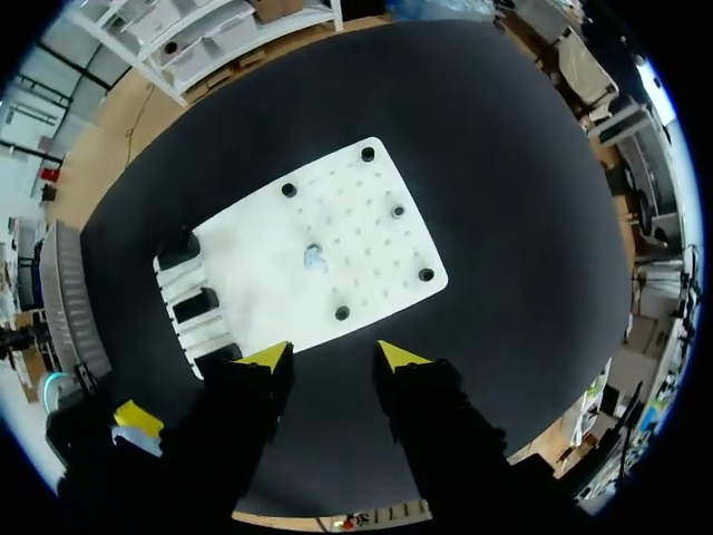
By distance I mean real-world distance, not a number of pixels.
Between point x=315, y=241 and point x=159, y=156, the distance is 11 inches.
The camera sees point x=315, y=241 at a depth of 8 inches.
Measured from the camera, point x=159, y=156 is 9 inches away.
The estimated depth of point x=449, y=278 from the camera is 8 inches.
The estimated depth of point x=325, y=182 from the camera is 8 inches.
